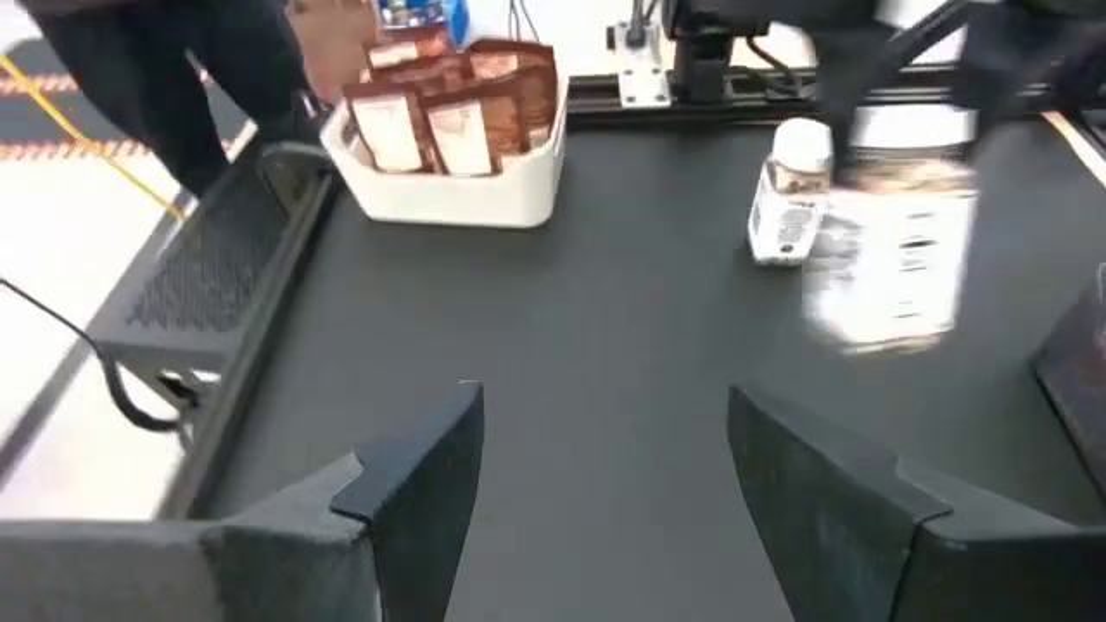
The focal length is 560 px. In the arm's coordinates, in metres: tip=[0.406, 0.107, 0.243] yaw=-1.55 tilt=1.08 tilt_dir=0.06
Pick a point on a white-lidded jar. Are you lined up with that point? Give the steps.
White-lidded jar: at (788, 201)
Spot straight below the gripper: below the picture
Gap right in the picture ≈ 0.143 m
Gap up in the picture ≈ 0.267 m
Picture right, in the arm's axes = (cos(yaw), sin(yaw)) = (cos(-1.55), sin(-1.55)) = (0.021, -1.000)
Picture up, in the arm's axes = (-sin(yaw), cos(yaw)) = (1.000, 0.021)
Move = gap right × picture right + gap up × picture up = 0.143 × (0.021, -1.000) + 0.267 × (1.000, 0.021) = (0.270, -0.137) m
New position = tip + move = (0.406, 0.107) + (0.270, -0.137) = (0.676, -0.030) m
Distance to move = √(0.270² + (-0.137)²) = 0.303 m
Lined up (within 0.02 m)? 0.303 ≥ 0.02, so no
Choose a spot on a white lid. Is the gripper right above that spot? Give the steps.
White lid: at (800, 145)
Spot straight below the gripper: below the picture
Gap right in the picture ≈ 0.147 m
Gap up in the picture ≈ 0.281 m
Picture right, in the arm's axes = (cos(yaw), sin(yaw)) = (cos(-1.55), sin(-1.55)) = (0.021, -1.000)
Picture up, in the arm's axes = (-sin(yaw), cos(yaw)) = (1.000, 0.021)
Move = gap right × picture right + gap up × picture up = 0.147 × (0.021, -1.000) + 0.281 × (1.000, 0.021) = (0.284, -0.141) m
New position = tip + move = (0.406, 0.107) + (0.284, -0.141) = (0.690, -0.034) m
Distance to move = √(0.284² + (-0.141)²) = 0.317 m
Lined up (within 0.02 m)? 0.317 ≥ 0.02, so no
